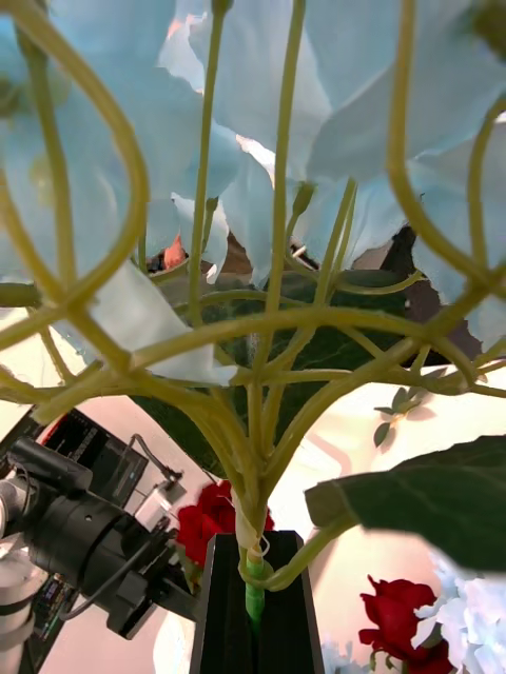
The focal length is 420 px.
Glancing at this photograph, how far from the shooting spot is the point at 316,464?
29.51 inches

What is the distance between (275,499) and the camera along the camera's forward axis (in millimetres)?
829

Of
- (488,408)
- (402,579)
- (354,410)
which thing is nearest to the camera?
(402,579)

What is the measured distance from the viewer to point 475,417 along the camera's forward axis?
534mm

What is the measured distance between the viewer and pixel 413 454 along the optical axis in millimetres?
590

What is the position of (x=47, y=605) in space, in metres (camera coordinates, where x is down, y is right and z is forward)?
(1.050, -0.786, 1.611)

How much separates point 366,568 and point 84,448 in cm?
177.7

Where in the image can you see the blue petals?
(263, 94)

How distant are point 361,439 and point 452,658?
41.9cm

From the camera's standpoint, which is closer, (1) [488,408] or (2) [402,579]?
(2) [402,579]

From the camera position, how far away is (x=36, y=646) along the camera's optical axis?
1529 millimetres

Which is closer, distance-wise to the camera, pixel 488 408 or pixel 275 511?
pixel 488 408

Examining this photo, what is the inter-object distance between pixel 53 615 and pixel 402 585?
170.6cm

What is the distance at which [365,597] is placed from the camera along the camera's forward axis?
44.1 cm

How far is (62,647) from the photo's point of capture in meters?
1.639

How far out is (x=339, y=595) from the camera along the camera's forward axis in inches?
21.73

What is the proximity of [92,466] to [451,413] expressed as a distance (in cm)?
183.3

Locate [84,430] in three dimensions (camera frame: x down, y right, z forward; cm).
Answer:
(46.2, -81.8, 207.5)
